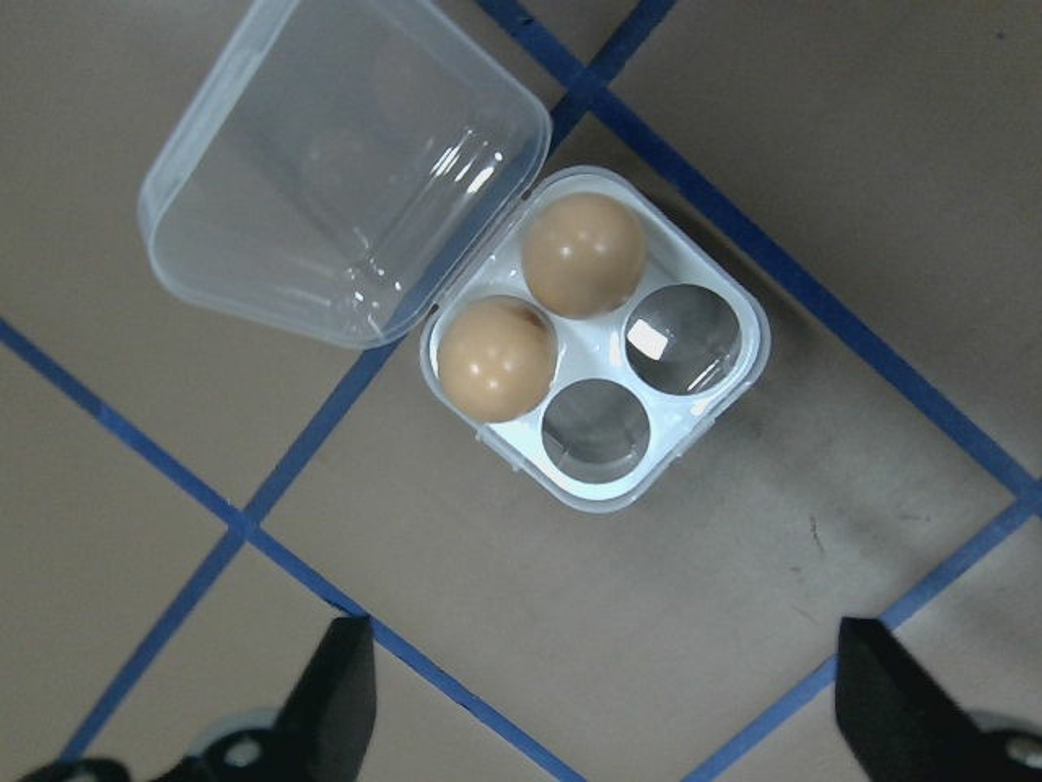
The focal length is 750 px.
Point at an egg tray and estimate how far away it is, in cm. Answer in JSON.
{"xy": [621, 414], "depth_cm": 30.1}
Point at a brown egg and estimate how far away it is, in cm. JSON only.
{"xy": [497, 351], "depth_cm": 24.7}
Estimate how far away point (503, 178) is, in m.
0.288
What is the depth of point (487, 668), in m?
0.357
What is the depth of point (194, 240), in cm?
30.3
